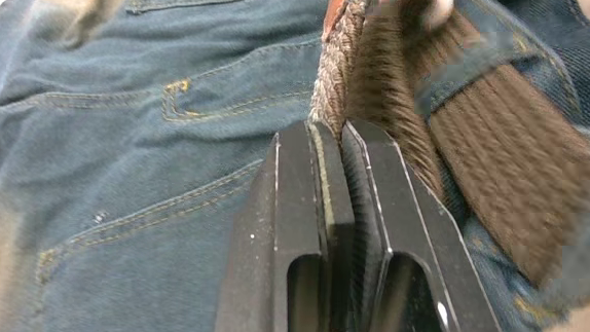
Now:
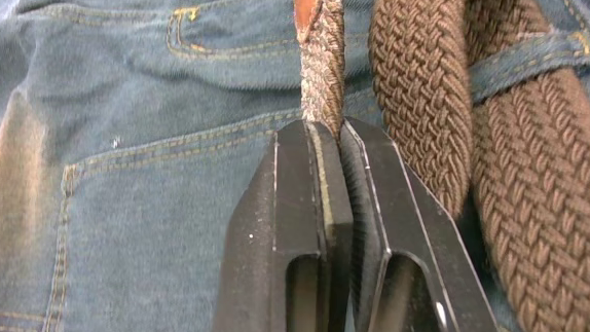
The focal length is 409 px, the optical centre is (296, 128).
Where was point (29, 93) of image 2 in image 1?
[5, 181]
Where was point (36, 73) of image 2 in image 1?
[15, 160]
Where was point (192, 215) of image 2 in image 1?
[190, 276]
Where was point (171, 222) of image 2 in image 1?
[166, 288]
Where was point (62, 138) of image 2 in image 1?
[39, 223]
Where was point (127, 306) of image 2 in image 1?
out of view
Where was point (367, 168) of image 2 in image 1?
on the gripper
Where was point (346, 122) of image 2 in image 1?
on the gripper
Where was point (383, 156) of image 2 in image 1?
on the gripper
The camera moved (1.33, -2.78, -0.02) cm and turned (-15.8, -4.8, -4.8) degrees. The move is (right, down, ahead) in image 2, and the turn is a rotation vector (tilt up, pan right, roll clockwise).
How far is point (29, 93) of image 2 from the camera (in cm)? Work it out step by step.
Match in image 1: (5, 181)
Lens distortion: small
With the camera's turn undone = (5, 181) rotated by (15.8, 4.8, 4.8) degrees = (53, 45)
Disparity in y = 45 − 93 = -48 px
Pixels from centre = 45 − 128 = -83 px
Depth = (focal length × move down − pixels from centre × move ahead) ÷ disparity = (409 × (-2.78) − (-83) × (-0.02)) ÷ (-48) = (-1137.02 − 1.66) ÷ (-48) = -1138.68 ÷ (-48) = 23.7 cm
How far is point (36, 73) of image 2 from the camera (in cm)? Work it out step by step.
Match in image 1: (15, 160)
Lens distortion: small
With the camera's turn undone = (15, 160) rotated by (15.8, 4.8, 4.8) degrees = (60, 26)
Disparity in y = 26 − 73 = -47 px
Pixels from centre = 26 − 128 = -102 px
Depth = (focal length × move down − pixels from centre × move ahead) ÷ disparity = (409 × (-2.78) − (-102) × (-0.02)) ÷ (-47) = (-1137.02 − 2.04) ÷ (-47) = -1139.06 ÷ (-47) = 24.2 cm
